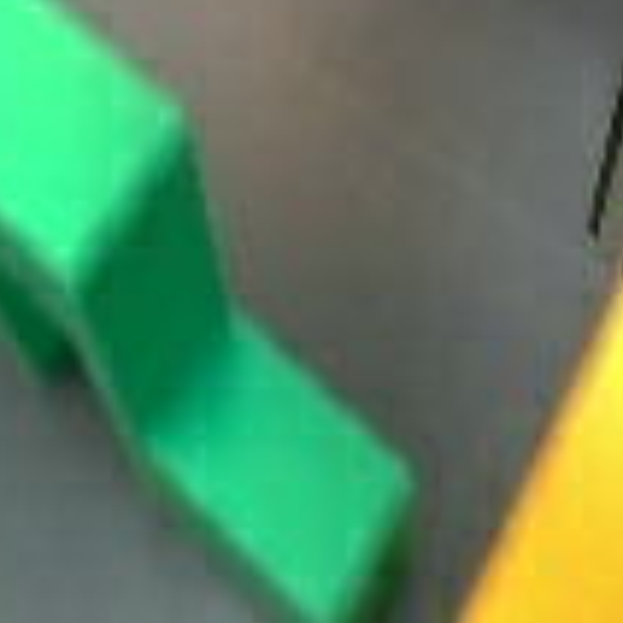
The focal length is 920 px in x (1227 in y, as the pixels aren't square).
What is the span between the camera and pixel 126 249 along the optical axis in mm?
163

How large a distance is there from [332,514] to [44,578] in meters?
0.087

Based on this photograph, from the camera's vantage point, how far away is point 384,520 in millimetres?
192

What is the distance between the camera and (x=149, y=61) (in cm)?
29.4

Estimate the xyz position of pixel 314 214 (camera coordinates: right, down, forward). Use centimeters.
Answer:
(0.1, -2.2, 27.0)

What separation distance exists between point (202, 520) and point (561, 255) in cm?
11.8

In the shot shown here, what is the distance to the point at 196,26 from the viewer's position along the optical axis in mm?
297

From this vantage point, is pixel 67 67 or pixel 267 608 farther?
pixel 267 608

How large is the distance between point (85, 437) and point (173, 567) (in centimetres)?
3.7

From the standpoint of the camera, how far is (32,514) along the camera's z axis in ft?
0.806

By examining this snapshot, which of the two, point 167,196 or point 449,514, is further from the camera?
point 449,514

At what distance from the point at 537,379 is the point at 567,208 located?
1.67 inches

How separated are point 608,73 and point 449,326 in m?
0.085

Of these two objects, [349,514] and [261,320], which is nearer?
[349,514]

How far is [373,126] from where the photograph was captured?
0.918 ft

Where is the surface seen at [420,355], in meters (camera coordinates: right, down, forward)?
(0.030, 0.009, 0.253)

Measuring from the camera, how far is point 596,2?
0.291 metres

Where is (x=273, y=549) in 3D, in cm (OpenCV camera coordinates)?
(-0.7, 3.6, 19.2)

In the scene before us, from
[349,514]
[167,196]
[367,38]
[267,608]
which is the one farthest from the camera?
[367,38]

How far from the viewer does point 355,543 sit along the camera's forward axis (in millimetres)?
191

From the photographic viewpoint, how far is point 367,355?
254 mm

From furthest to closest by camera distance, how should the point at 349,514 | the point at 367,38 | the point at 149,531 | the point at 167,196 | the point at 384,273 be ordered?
the point at 367,38
the point at 384,273
the point at 149,531
the point at 349,514
the point at 167,196

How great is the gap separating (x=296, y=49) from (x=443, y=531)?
12.5cm
